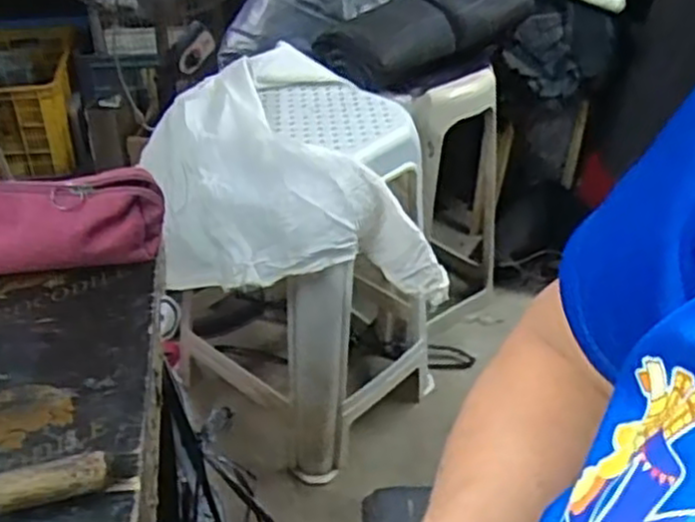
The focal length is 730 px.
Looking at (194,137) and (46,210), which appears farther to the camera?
(194,137)

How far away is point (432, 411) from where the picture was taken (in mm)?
1430

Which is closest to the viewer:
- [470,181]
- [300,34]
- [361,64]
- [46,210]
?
[46,210]

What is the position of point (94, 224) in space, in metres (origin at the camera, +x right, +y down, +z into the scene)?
(-0.194, -0.029, 0.540)

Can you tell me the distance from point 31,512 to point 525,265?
1475mm

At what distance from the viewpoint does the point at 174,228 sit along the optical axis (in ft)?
3.588

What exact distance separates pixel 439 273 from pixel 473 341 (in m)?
0.500

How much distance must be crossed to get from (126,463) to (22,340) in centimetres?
14.9

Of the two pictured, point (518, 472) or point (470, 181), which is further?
point (470, 181)

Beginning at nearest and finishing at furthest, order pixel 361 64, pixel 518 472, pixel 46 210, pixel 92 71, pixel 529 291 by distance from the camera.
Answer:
pixel 518 472
pixel 46 210
pixel 361 64
pixel 529 291
pixel 92 71

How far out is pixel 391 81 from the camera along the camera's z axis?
1.256 metres

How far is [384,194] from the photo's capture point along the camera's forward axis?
3.484ft

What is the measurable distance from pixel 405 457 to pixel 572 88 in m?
0.834

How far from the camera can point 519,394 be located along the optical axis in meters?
0.373

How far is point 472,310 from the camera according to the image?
5.397 ft

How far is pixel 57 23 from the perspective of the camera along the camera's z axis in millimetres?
2318

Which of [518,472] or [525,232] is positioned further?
[525,232]

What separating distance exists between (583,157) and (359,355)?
0.705 m

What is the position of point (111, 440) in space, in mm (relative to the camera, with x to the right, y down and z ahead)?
(-145, 111, 427)

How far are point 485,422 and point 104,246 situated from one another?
32.5 centimetres

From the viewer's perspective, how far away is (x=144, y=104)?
7.420 ft

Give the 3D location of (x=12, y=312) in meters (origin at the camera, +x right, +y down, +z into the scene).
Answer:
(-0.254, 0.039, 0.523)

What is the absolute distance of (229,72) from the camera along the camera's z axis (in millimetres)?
1091
